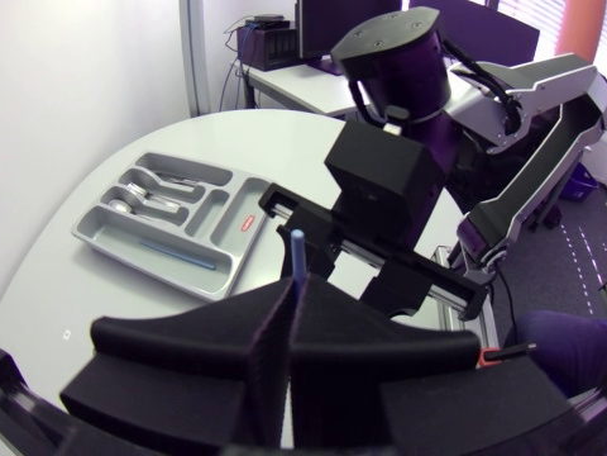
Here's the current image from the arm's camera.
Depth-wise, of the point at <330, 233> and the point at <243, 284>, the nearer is the point at <330, 233>.
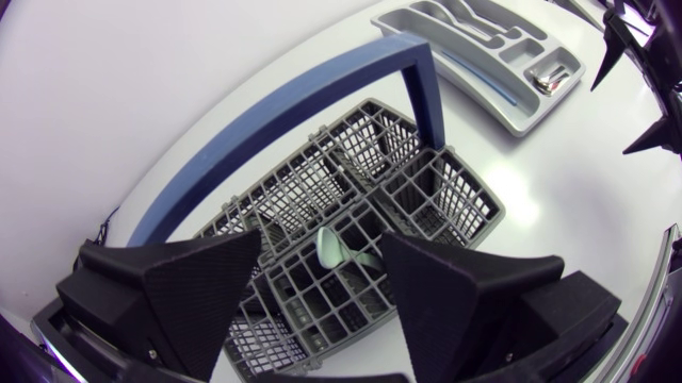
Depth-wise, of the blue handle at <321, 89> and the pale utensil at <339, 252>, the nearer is the blue handle.
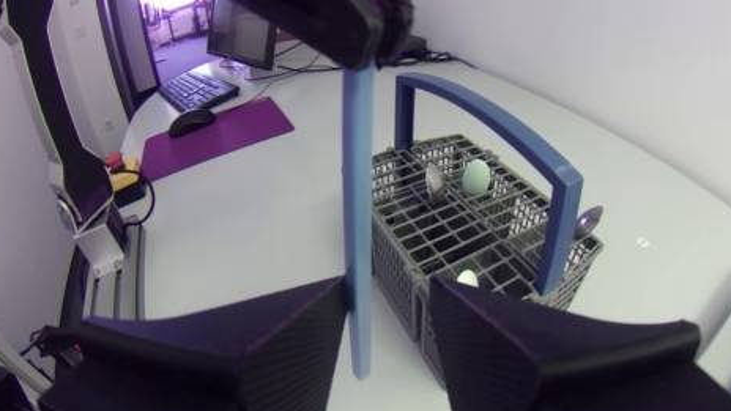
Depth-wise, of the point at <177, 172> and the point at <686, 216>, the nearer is the point at <686, 216>.
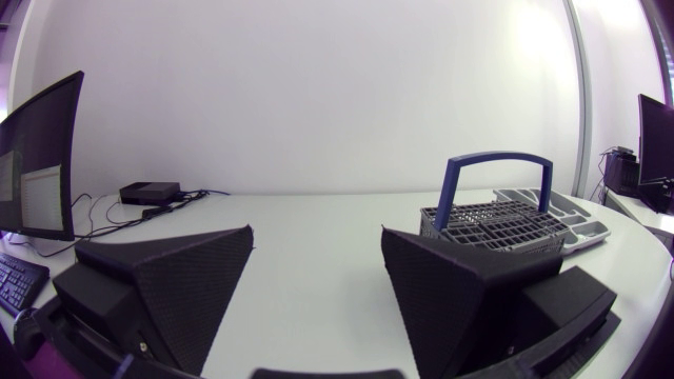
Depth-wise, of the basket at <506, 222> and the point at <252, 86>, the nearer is the basket at <506, 222>.
